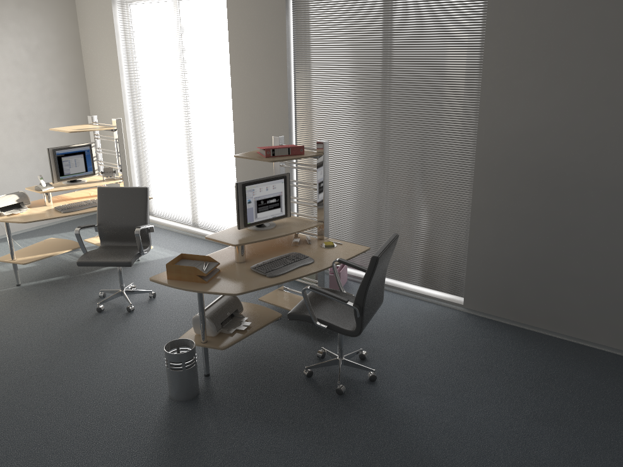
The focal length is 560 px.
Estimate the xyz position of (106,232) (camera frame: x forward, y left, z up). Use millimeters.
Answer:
(5315, 1945, 9)

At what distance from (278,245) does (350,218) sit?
126cm

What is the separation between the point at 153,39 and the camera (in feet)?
22.8

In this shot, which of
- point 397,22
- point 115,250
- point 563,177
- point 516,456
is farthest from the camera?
point 115,250

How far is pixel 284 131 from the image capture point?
229 inches

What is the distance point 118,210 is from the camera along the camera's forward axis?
5283 mm

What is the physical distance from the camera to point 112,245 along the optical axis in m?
5.36

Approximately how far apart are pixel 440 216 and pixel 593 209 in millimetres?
1276

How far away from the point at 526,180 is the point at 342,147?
5.94 ft

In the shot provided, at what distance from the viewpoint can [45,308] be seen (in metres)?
5.22

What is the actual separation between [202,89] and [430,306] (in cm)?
369

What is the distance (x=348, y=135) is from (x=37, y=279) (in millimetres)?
3564

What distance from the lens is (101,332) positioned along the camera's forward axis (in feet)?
15.6

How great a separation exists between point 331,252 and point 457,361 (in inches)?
50.1

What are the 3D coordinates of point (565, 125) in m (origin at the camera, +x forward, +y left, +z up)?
(4.15, -1.89, 0.80)

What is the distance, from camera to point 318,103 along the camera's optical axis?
5539 mm

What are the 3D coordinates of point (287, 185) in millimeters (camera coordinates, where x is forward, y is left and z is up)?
(4596, 197, 392)

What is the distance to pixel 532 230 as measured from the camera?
14.8 feet

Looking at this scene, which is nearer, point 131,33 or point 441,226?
point 441,226

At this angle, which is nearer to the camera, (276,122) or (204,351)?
(204,351)

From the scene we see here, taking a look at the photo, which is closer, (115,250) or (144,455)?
(144,455)

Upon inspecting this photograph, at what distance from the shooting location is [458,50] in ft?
15.0

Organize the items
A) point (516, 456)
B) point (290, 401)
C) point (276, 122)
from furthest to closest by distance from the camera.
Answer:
point (276, 122) → point (290, 401) → point (516, 456)
